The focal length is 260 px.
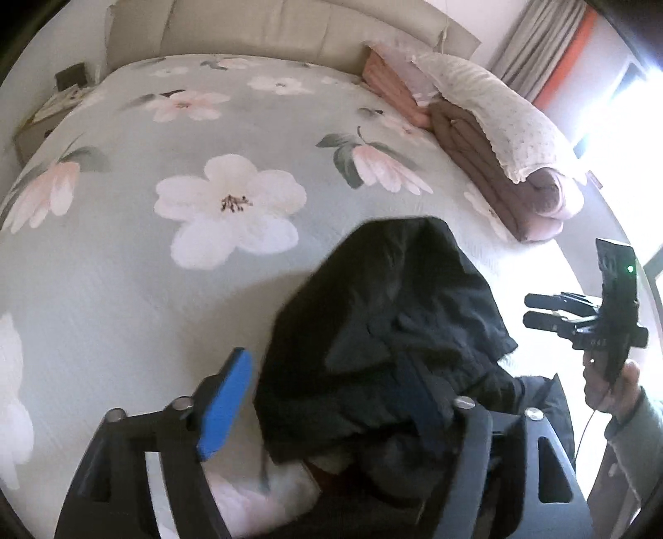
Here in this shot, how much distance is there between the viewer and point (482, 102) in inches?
20.33

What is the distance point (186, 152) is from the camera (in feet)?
0.951

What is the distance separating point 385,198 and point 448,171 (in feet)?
1.137

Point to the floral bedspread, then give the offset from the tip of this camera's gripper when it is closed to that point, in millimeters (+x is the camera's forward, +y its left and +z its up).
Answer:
(166, 290), offset (62, 142, 28)

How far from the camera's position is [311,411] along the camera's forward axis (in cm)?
14.7

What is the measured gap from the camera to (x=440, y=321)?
204 mm

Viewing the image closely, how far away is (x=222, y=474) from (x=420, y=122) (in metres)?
0.980

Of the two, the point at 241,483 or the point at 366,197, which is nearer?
the point at 241,483

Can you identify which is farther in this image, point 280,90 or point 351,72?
point 351,72

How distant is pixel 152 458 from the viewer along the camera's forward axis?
120mm

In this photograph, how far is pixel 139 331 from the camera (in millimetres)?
165

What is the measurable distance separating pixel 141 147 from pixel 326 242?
0.322m

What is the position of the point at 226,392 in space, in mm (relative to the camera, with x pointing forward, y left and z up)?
(81, 37, -40)

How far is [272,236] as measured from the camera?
10.39 inches

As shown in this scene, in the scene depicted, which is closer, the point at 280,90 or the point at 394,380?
the point at 394,380

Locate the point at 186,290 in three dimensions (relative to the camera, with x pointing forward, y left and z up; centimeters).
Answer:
(20.0, 12.5, -0.7)

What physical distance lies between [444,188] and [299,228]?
386 mm

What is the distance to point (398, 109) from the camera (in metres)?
0.753
